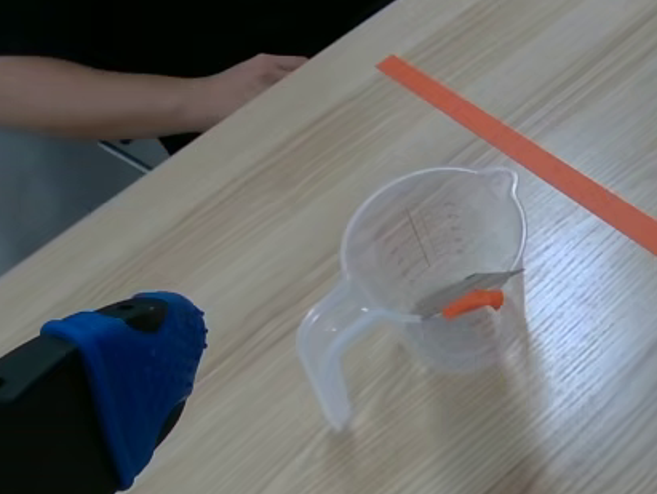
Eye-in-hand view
The distance from the camera to the surface at x=614, y=82 is 443 mm.
Taking depth into account, the surface at x=245, y=61 and the surface at x=205, y=184 are 254 mm apart.
From the look of it, the surface at x=245, y=61 is 730 mm from the camera.
In camera coordinates, the surface at x=35, y=426 has a depth of 79 mm.
Of the surface at x=205, y=184 and the surface at x=432, y=413, the one nearer the lens is the surface at x=432, y=413.
